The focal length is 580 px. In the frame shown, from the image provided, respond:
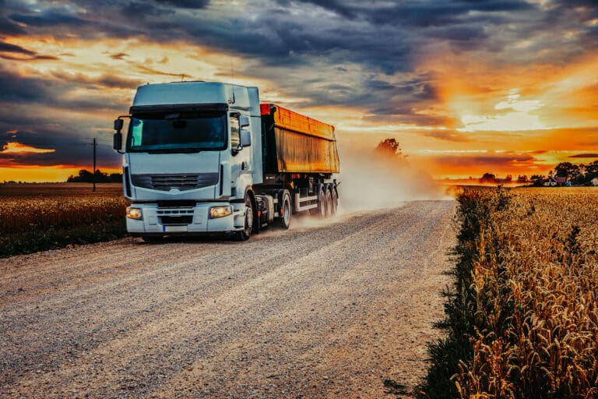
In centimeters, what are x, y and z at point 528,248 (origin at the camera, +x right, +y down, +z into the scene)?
(330, 71, 841)

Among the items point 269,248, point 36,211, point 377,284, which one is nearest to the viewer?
point 377,284

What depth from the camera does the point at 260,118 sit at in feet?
56.9

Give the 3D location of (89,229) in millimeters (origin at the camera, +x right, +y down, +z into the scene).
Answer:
(-6324, 907, 17688)

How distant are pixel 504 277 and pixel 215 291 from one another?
3995mm

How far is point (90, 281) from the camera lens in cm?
939

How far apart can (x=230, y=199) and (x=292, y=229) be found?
462 centimetres

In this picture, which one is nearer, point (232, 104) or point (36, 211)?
point (232, 104)

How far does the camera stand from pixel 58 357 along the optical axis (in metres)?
5.41

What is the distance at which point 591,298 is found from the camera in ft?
18.3

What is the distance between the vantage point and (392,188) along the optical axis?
6316 centimetres

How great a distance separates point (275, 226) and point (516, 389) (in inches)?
647

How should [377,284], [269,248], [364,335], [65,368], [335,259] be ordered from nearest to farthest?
[65,368] < [364,335] < [377,284] < [335,259] < [269,248]

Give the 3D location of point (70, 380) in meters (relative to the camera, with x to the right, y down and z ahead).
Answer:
(-1.87, 1.48, 4.77)

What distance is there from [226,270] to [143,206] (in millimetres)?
5405

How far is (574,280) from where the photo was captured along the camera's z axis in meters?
6.45

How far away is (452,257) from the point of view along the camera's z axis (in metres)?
11.9

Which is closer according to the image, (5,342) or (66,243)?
(5,342)

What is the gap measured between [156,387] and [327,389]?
1343mm

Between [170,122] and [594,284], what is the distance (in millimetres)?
10950

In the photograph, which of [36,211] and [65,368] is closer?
[65,368]

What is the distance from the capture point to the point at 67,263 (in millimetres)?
11633

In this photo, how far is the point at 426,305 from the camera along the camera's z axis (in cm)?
754
